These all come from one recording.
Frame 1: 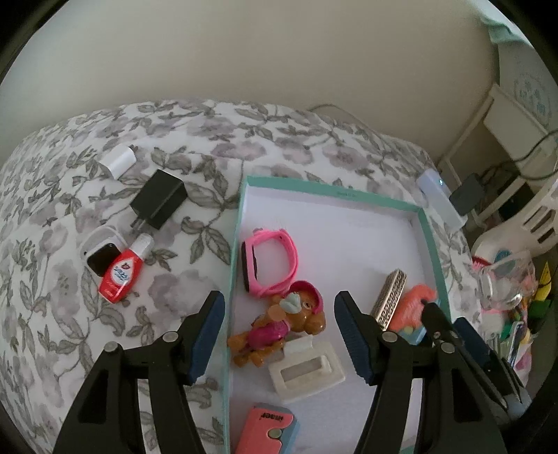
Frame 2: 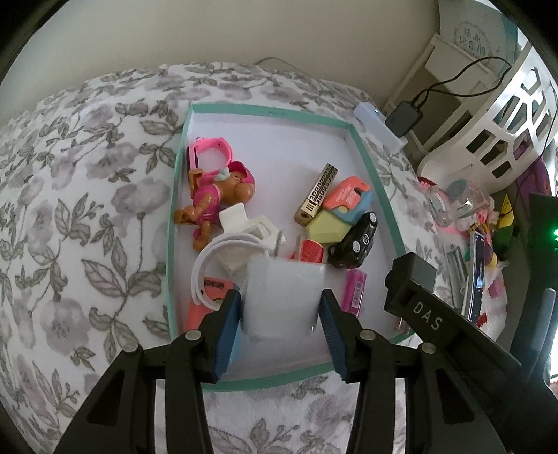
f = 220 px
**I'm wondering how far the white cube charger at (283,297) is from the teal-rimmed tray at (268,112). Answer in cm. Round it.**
24 centimetres

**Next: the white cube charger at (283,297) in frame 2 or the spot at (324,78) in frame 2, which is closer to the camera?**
the white cube charger at (283,297) in frame 2

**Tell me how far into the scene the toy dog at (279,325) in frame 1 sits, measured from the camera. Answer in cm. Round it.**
14 centimetres

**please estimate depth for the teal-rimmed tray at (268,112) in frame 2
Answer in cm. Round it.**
24 centimetres

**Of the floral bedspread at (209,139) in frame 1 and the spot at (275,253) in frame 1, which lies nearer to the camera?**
the spot at (275,253) in frame 1

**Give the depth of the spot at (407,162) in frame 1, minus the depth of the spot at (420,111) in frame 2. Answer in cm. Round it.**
8 centimetres

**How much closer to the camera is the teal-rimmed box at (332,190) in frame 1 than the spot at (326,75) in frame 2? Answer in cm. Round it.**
17 centimetres

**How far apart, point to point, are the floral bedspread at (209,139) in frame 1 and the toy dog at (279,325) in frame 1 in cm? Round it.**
26 centimetres

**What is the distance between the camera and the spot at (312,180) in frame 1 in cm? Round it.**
26 centimetres

